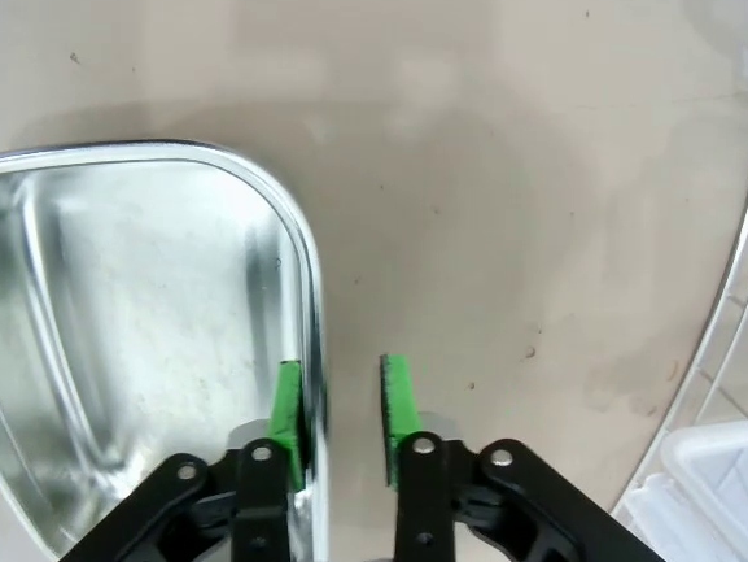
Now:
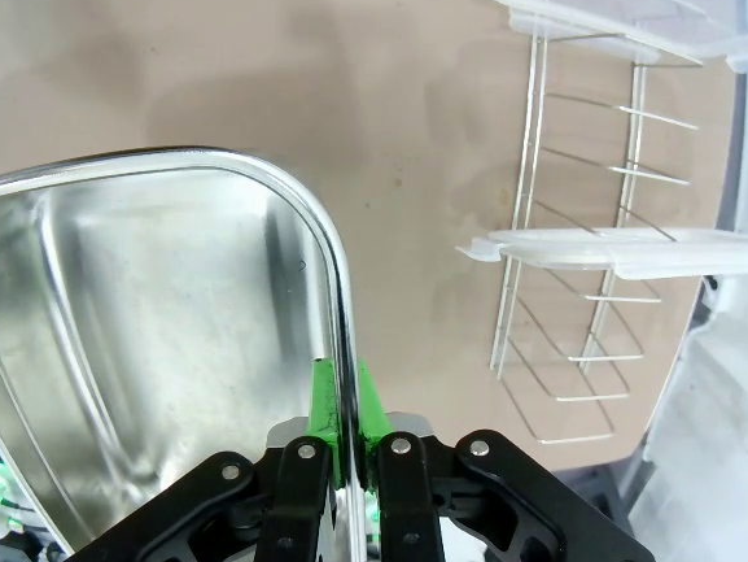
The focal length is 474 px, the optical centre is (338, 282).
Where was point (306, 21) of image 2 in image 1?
[399, 17]
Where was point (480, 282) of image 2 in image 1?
[603, 477]
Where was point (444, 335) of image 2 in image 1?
hidden
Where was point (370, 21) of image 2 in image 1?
[532, 37]
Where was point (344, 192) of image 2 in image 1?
[433, 367]
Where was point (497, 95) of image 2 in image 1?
[709, 212]
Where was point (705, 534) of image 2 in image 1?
out of view
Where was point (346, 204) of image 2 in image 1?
[434, 385]
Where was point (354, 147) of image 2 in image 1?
[466, 291]
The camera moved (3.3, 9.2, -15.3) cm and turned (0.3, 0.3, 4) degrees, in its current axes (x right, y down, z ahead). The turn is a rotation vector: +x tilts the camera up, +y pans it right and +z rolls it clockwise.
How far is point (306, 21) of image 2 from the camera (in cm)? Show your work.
Match in image 1: (399, 17)
Lens distortion: too large to triangulate
Estimated depth ≈ 27.6 cm
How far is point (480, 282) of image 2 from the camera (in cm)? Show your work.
Match in image 1: (603, 477)
Lens distortion: too large to triangulate
Estimated depth ≈ 35.6 cm
